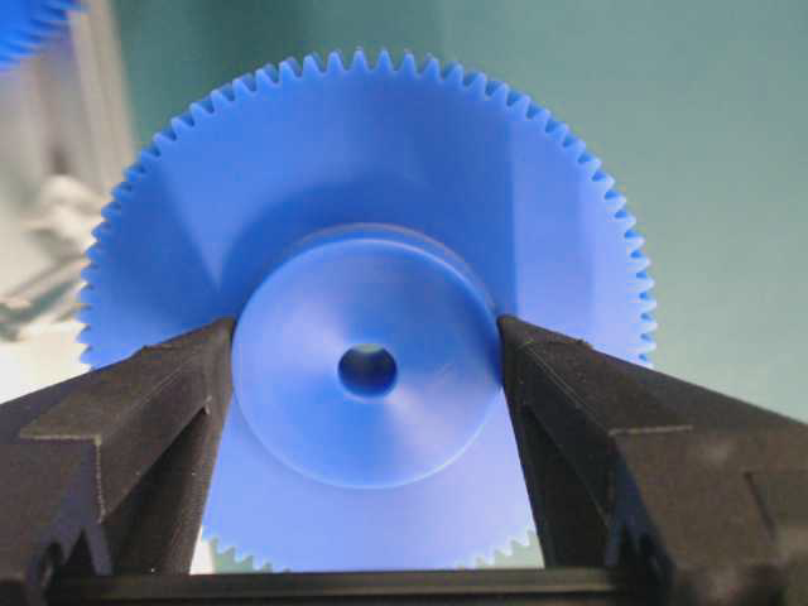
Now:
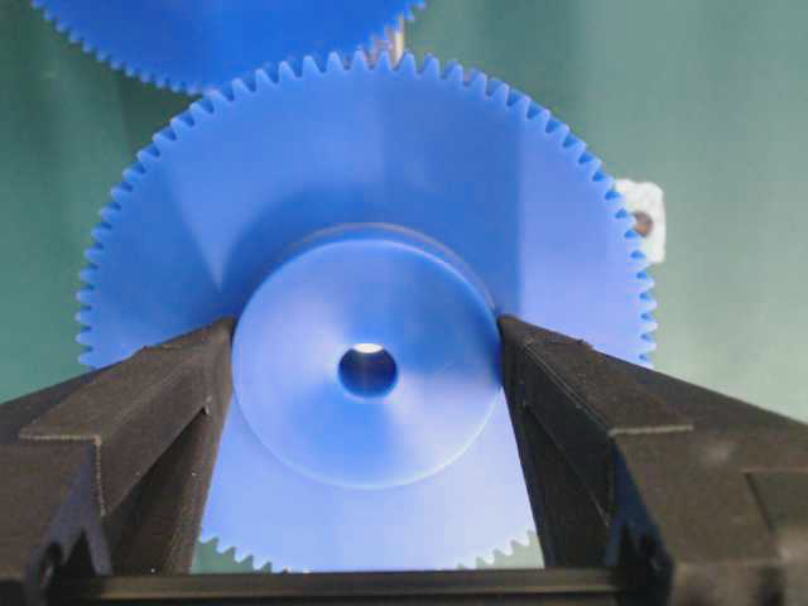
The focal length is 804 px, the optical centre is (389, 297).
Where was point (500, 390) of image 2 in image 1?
moved
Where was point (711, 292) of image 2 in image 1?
hidden
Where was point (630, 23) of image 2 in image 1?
[382, 30]
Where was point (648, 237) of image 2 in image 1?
hidden
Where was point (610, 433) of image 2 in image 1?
on the gripper
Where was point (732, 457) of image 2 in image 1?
on the gripper
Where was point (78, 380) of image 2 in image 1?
on the gripper
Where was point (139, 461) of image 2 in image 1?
on the gripper
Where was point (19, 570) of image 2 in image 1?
on the gripper
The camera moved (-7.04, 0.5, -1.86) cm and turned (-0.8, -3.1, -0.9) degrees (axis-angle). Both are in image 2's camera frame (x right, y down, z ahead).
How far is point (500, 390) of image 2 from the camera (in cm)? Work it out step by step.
Same point in image 1: it moved, so can't triangulate
Estimated depth ~ 16.2 cm
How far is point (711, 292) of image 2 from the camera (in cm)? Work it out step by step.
Same point in image 1: hidden, so can't triangulate
Estimated depth ~ 30.4 cm
